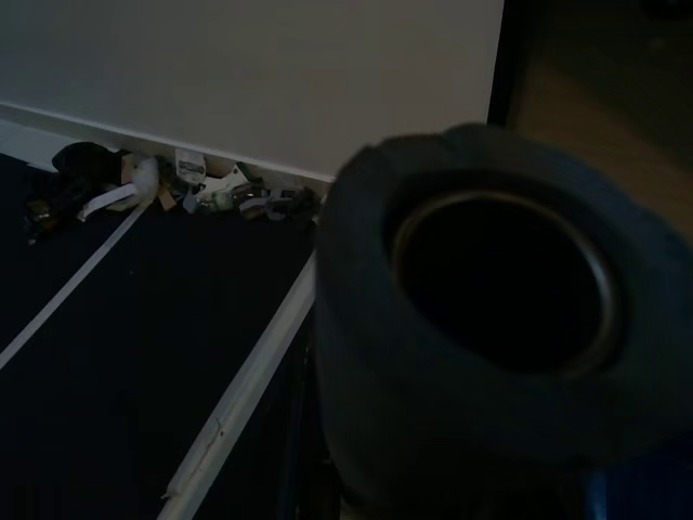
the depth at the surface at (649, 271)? Maybe 3.1 in.
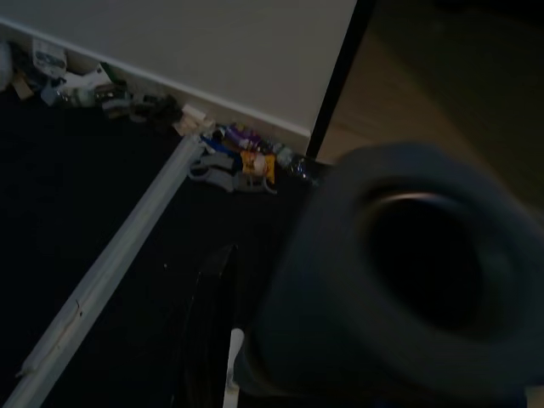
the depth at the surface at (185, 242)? Maybe 21.8 in.
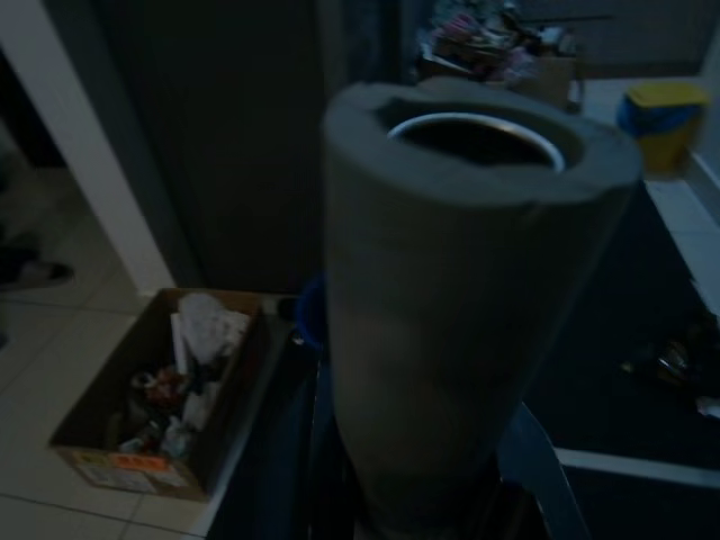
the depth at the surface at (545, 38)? Maybe 51.5 in.
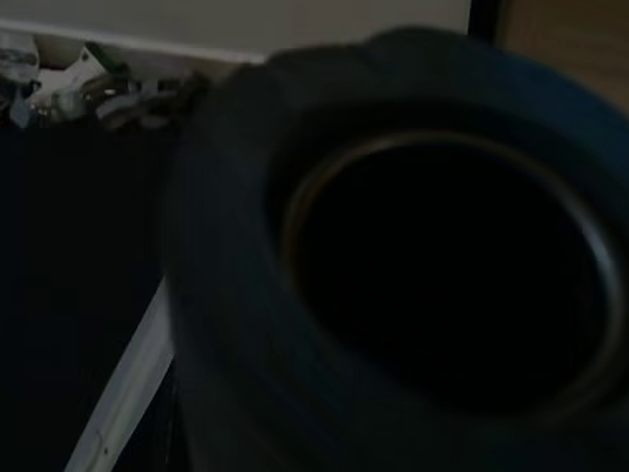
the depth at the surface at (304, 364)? Maybe 2.7 in.
